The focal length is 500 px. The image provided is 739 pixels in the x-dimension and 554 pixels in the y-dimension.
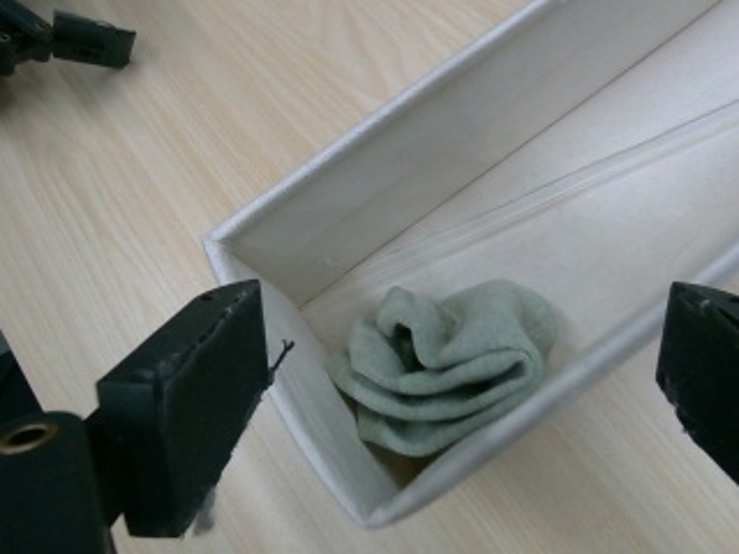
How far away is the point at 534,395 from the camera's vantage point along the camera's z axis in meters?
0.128

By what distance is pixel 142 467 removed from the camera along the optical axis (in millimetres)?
67

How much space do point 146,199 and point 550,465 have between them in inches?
9.78

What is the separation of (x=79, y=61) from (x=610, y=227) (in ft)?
0.993

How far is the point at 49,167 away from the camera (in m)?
0.303

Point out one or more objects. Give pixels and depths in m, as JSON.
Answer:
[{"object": "crumpled pale green cloth", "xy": [449, 363], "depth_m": 0.148}]

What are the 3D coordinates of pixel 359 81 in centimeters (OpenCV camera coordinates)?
(-0.5, -11.2, 28.9)

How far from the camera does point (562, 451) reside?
0.214 metres

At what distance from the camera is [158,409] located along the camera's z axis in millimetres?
65

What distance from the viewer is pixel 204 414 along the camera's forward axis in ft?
0.245

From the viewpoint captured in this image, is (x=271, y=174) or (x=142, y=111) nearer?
(x=271, y=174)

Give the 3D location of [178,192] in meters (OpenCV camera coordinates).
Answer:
(-0.103, -0.046, 0.285)

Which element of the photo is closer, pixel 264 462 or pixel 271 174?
pixel 264 462

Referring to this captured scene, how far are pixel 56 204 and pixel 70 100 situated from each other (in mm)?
68

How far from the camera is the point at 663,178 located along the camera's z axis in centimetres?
23.5

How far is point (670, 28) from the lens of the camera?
245 mm

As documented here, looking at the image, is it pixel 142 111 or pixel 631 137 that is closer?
pixel 631 137

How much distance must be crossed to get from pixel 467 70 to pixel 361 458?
0.429 feet
